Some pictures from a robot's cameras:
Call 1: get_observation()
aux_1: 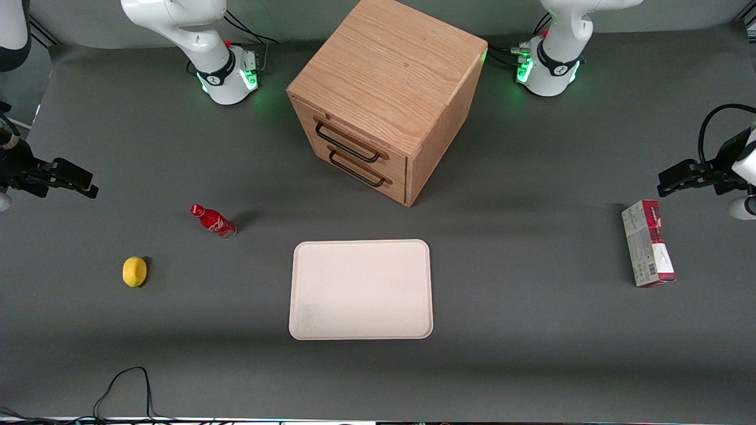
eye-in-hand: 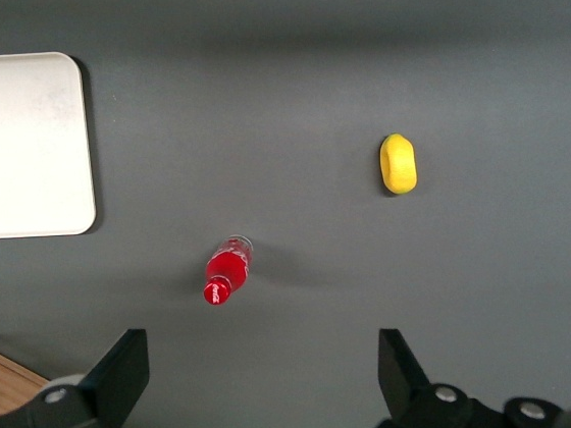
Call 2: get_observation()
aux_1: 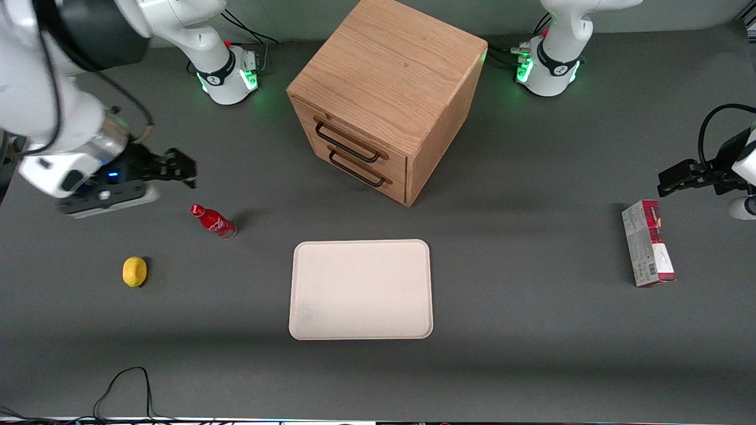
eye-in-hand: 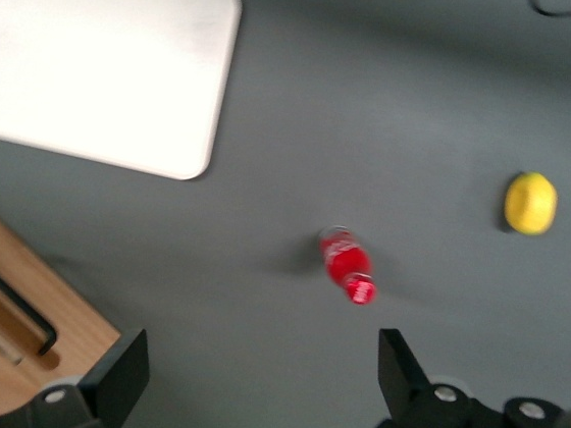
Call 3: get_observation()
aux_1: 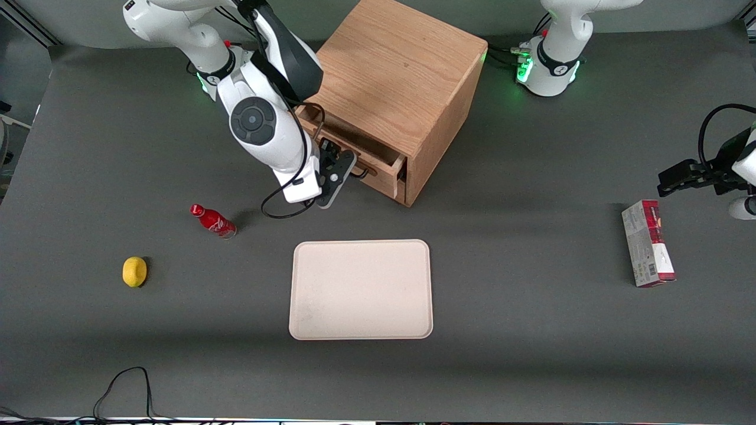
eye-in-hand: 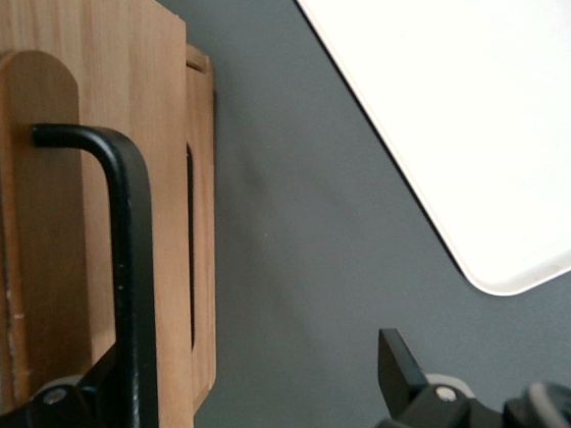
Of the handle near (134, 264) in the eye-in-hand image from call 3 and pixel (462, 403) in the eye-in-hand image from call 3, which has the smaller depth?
Pixel (462, 403) in the eye-in-hand image from call 3.
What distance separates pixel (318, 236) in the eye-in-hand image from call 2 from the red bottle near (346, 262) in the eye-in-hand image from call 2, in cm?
About 13.7 centimeters.
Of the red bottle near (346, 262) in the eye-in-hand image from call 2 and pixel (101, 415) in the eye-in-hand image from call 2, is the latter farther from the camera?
No.
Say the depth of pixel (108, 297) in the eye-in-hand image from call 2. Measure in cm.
About 60.2 centimeters.
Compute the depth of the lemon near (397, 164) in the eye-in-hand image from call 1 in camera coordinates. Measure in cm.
About 54.2 centimeters.
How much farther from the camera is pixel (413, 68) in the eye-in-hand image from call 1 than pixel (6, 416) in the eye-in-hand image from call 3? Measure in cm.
47.3 centimeters.
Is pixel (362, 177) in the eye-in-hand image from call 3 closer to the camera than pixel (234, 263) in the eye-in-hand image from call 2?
Yes.
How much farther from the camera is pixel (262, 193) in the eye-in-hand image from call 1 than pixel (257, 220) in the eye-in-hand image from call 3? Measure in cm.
19.6 centimeters.
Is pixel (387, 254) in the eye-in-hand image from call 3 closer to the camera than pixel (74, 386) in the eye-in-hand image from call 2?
No.
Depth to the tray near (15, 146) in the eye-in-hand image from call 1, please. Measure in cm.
About 58.4 centimeters.
